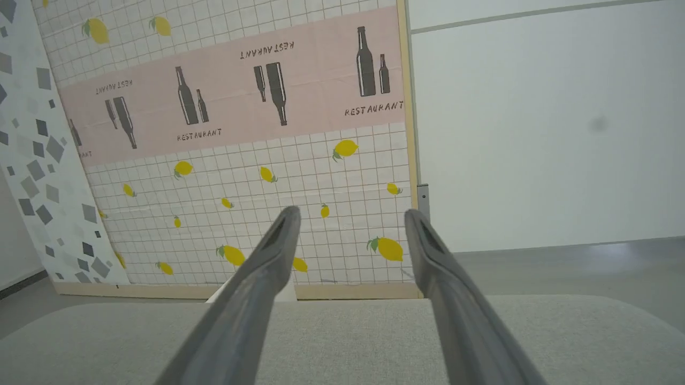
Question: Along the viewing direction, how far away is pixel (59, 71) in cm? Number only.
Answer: 91.4

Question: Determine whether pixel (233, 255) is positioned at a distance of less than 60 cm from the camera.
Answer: nope

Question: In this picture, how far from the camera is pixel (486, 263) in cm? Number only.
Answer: 101.6

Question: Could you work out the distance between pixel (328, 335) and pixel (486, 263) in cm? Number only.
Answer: 88.5

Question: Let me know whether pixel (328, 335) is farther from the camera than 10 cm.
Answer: yep

